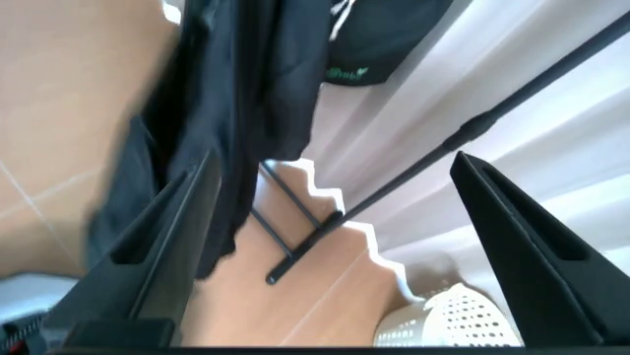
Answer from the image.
what is distance of the surface at x=437, y=97 to the camera
32.3 inches
How much farther from the viewer is the surface at x=155, y=26 than the surface at x=87, y=117?
10.7 inches
Estimate the camera's range to the surface at x=261, y=246.
44.9 inches
Looking at this photo, would you say the surface at x=244, y=257 is nearer to the camera than the surface at x=307, y=201? Answer yes or no.
yes
How much distance separates the camera from the surface at x=584, y=207?
26.6 inches
Please estimate how far the surface at x=87, y=117 lies from the surface at x=244, y=257.
28.3 inches
How much is the distance from the surface at x=584, y=207 to the surface at x=155, y=26?
62.6 inches
